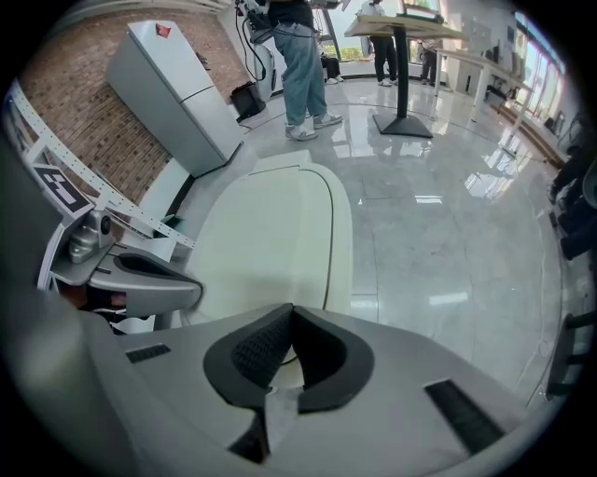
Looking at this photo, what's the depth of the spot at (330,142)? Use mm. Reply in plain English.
Seen from the camera, the spot at (330,142) lies at a depth of 859 mm.
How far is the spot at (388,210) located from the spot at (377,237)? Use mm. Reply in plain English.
The Euclidean distance from the spot at (388,210) to the spot at (377,237) measures 142 mm.
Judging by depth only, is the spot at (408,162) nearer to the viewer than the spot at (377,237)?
No.
